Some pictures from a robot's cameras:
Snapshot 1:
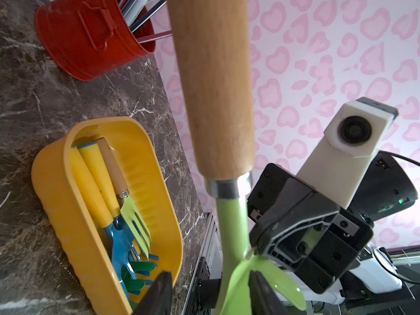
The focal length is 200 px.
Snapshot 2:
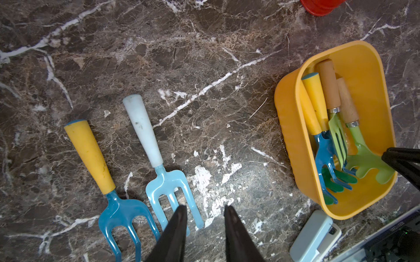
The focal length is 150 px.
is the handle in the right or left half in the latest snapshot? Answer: Left
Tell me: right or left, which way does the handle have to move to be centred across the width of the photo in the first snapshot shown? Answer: Right
